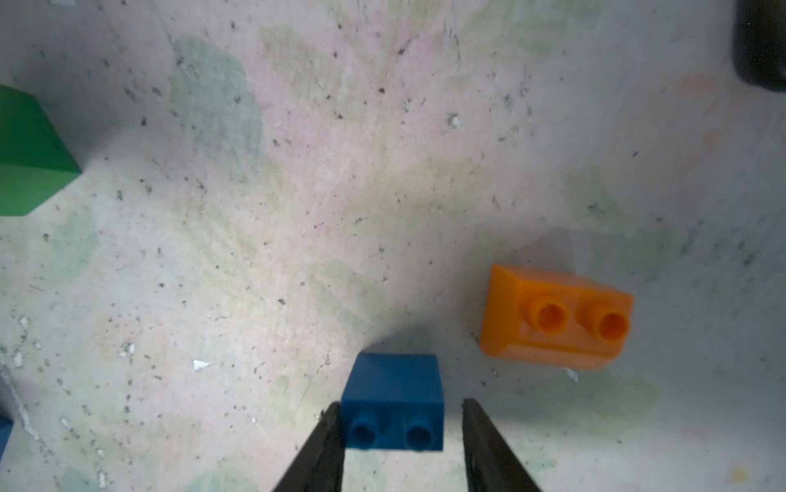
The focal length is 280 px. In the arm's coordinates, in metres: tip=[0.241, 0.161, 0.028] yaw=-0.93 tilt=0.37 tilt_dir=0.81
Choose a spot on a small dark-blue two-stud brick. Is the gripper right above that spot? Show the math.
Small dark-blue two-stud brick: pixel (394, 396)
Where the gripper would land: (398, 413)
Gap right in the image ≈ 0.000 m
Gap up in the image ≈ 0.013 m
Image right, in the arm's axes = (cos(yaw), sin(yaw)) = (cos(-0.93), sin(-0.93)) = (0.598, -0.802)
Image up, in the arm's axes = (-sin(yaw), cos(yaw)) = (0.802, 0.598)
Move = gap right × image right + gap up × image up = 0.000 × (0.598, -0.802) + 0.013 × (0.802, 0.598) = (0.010, 0.008) m
Goal = tip + move = (0.241, 0.161) + (0.010, 0.008) = (0.251, 0.169) m
Length of the move = √(0.010² + 0.008²) = 0.013 m
Lined up (within 0.02 m)? 0.013 < 0.02, so yes
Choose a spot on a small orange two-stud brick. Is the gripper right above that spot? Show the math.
Small orange two-stud brick: pixel (552, 319)
Where the gripper would land: (398, 413)
Gap right in the image ≈ 0.043 m
Gap up in the image ≈ 0.036 m
Image right, in the arm's axes = (cos(yaw), sin(yaw)) = (cos(-0.93), sin(-0.93)) = (0.598, -0.802)
Image up, in the arm's axes = (-sin(yaw), cos(yaw)) = (0.802, 0.598)
Move = gap right × image right + gap up × image up = 0.043 × (0.598, -0.802) + 0.036 × (0.802, 0.598) = (0.055, -0.013) m
Goal = tip + move = (0.241, 0.161) + (0.055, -0.013) = (0.296, 0.148) m
Length of the move = √(0.055² + (-0.013)²) = 0.057 m
Lined up (within 0.02 m)? 0.057 ≥ 0.02, so no
